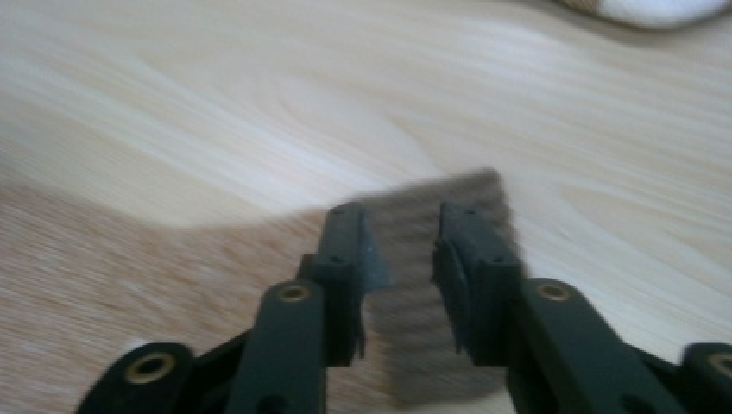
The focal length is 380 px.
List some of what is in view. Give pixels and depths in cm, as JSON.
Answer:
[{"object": "brown ribbed cuff", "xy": [411, 285], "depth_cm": 15.3}]

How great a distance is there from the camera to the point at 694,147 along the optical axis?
16.1 centimetres

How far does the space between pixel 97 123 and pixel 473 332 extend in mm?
213

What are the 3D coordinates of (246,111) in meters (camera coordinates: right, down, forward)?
(-0.060, -0.048, 0.189)

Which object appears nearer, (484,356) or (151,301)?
(484,356)

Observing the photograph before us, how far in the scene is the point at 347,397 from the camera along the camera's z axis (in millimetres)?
144

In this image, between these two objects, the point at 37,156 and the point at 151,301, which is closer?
the point at 151,301

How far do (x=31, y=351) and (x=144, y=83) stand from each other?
0.137 m

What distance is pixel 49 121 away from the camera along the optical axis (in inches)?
7.84

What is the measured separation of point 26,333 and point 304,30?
0.194 metres

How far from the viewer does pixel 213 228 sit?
0.171 meters

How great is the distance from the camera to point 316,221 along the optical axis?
168 mm

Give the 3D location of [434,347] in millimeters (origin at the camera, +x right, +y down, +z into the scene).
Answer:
(27, 55, 146)

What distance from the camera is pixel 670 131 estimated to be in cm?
16.4

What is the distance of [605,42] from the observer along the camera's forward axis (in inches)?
7.13

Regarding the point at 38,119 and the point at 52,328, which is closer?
the point at 52,328

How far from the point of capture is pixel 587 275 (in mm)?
150

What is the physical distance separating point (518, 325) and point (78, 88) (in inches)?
9.65
